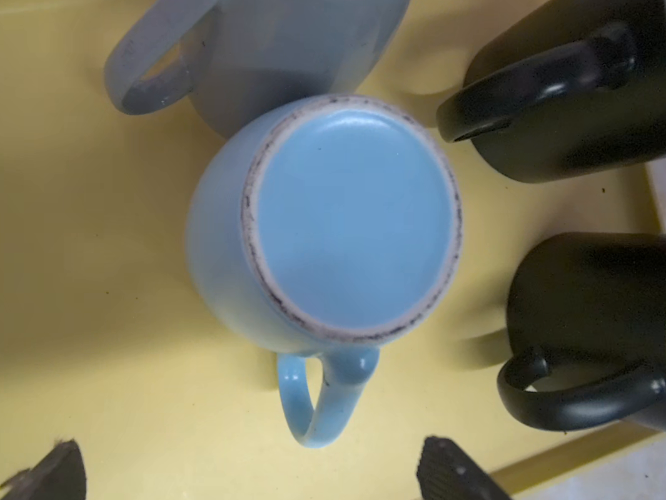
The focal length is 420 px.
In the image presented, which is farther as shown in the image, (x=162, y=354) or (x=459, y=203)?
(x=162, y=354)

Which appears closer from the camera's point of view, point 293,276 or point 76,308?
point 293,276

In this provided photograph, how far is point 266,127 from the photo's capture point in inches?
4.09

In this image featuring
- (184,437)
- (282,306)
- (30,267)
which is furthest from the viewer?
(184,437)

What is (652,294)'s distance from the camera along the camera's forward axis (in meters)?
0.19

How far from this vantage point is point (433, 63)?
23.4 centimetres

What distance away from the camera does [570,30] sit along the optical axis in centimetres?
18.6

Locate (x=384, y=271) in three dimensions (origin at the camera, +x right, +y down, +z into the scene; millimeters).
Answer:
(12, 5, 109)

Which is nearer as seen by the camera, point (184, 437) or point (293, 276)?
point (293, 276)

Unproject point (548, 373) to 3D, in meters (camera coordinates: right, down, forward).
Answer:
(0.099, 0.055, 0.228)

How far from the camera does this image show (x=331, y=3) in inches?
4.29

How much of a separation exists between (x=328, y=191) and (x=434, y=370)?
15.3 centimetres

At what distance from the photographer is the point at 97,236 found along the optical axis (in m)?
0.17

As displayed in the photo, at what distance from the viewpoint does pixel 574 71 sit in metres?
0.16

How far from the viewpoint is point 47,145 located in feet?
0.53

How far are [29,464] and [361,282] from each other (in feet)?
0.54

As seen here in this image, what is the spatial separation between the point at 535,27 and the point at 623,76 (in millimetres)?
57

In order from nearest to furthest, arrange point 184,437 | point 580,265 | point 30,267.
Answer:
point 30,267 → point 184,437 → point 580,265

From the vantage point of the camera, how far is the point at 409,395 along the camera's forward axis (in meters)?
0.23

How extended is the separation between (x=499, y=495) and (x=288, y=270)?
5.7cm

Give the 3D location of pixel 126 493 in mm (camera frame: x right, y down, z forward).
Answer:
(-91, 100, 173)

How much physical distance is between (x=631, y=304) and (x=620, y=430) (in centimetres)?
10.3

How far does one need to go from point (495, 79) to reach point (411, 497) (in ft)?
0.60
